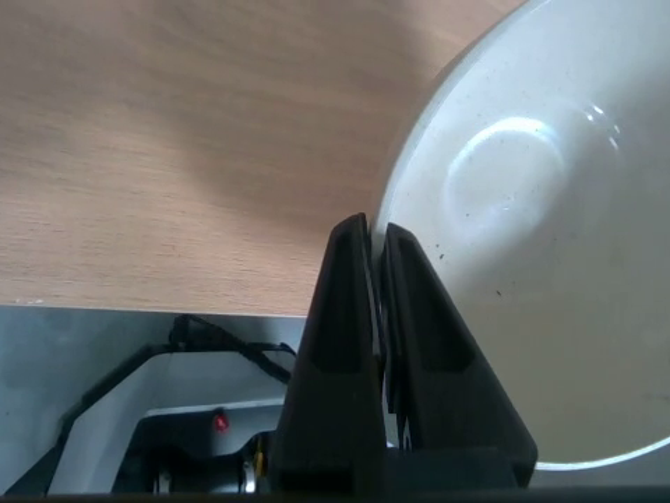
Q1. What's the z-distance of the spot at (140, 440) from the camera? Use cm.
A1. 71.5

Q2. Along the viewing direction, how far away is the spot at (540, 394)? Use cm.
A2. 15.5

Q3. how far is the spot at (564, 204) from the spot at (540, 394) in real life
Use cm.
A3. 7.1

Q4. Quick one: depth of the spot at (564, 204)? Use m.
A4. 0.171

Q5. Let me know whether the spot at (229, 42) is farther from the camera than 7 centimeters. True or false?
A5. true

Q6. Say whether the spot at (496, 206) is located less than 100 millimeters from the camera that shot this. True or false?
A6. false

